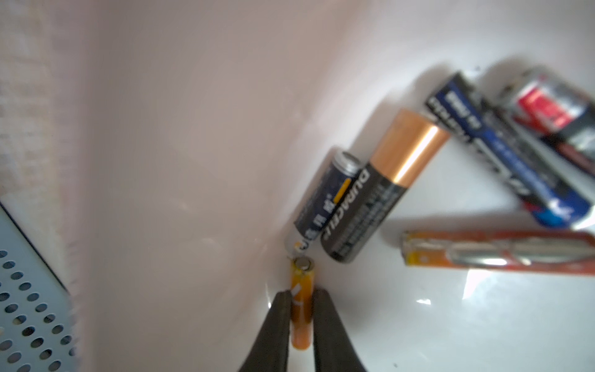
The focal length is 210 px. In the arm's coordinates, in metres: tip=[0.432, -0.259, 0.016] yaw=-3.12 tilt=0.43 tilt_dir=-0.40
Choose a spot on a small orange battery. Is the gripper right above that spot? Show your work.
Small orange battery: at (302, 311)
Where the gripper would land: (299, 301)
Offset right in the image ≈ 0.004 m
Offset up in the image ≈ 0.005 m (measured parallel to the ground, though from here the point appears below the landing spot)
Image right, in the arm's axes = (cos(yaw), sin(yaw)) = (cos(-3.12), sin(-3.12)) = (-1.000, -0.022)
Image up, in the arm's axes = (-sin(yaw), cos(yaw)) = (0.022, -1.000)
Move = offset right · image right + offset up · image up = 0.004 · (-1.000, -0.022) + 0.005 · (0.022, -1.000) = (-0.004, -0.005) m
Target = tip + move = (0.432, -0.259) + (-0.004, -0.005) = (0.428, -0.264) m
Length of the move = √((-0.004)² + (-0.005)²) = 0.006 m
Lined up (within 0.02 m)? 0.006 < 0.02, so yes
